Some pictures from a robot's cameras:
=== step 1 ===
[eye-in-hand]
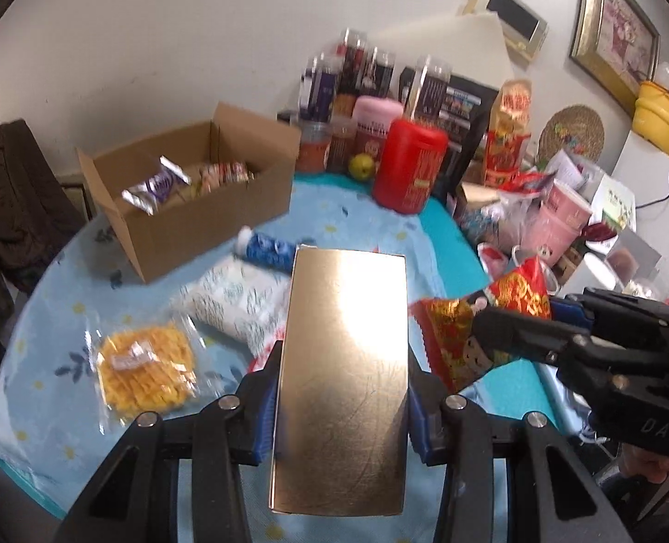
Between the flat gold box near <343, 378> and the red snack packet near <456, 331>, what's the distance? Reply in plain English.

The flat gold box near <343, 378> and the red snack packet near <456, 331> are 63 mm apart.

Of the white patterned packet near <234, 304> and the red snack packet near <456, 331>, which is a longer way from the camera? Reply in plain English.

Out of the white patterned packet near <234, 304> and the red snack packet near <456, 331>, the one further from the camera is the white patterned packet.

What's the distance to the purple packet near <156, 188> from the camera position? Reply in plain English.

The scene depth at the purple packet near <156, 188> is 329 mm.

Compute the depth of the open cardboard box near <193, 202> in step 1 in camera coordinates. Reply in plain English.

By my estimate, the open cardboard box near <193, 202> in step 1 is 252 mm from the camera.

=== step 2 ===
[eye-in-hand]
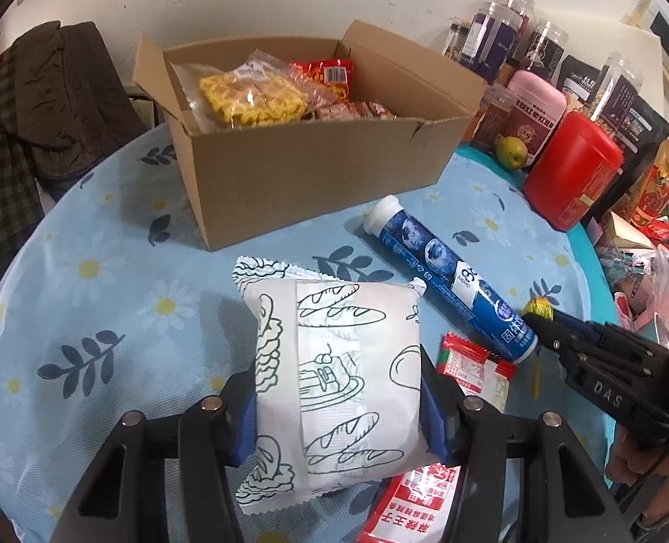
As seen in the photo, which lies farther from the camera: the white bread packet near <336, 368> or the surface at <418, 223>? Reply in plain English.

Comparing the surface at <418, 223> and the white bread packet near <336, 368>, the more distant object is the surface at <418, 223>.

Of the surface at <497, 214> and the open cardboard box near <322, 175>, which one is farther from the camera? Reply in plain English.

Between the open cardboard box near <322, 175> and the surface at <497, 214>, the one lying at greater depth is the surface at <497, 214>.

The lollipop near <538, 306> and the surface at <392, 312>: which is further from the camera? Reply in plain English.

Given the lollipop near <538, 306> and the surface at <392, 312>, the farther one from the lens is the lollipop near <538, 306>.

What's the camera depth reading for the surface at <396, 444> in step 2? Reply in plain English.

Relative to the camera, the surface at <396, 444> in step 2 sits at a depth of 78 mm.

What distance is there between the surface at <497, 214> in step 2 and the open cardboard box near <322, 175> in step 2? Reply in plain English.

Measured in 3D, the distance from the surface at <497, 214> in step 2 to the open cardboard box near <322, 175> in step 2 is 208 mm.

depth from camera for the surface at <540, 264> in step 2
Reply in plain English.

The distance between the lens and the surface at <540, 264> in step 2 is 237 mm.

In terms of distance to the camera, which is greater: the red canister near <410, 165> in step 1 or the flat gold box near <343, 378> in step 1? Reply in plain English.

Given the red canister near <410, 165> in step 1 and the flat gold box near <343, 378> in step 1, the farther one from the lens is the red canister.

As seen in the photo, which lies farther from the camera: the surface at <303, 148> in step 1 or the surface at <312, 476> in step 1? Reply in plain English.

Of the pair the surface at <303, 148> in step 1 and the surface at <312, 476> in step 1, the one farther out is the surface at <303, 148> in step 1.

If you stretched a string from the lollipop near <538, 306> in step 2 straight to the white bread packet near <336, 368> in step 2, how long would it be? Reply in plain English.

From the lollipop near <538, 306> in step 2 to the white bread packet near <336, 368> in step 2 it is 169 mm.

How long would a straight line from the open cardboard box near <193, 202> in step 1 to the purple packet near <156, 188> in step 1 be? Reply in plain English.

The open cardboard box near <193, 202> in step 1 and the purple packet near <156, 188> in step 1 are 142 mm apart.

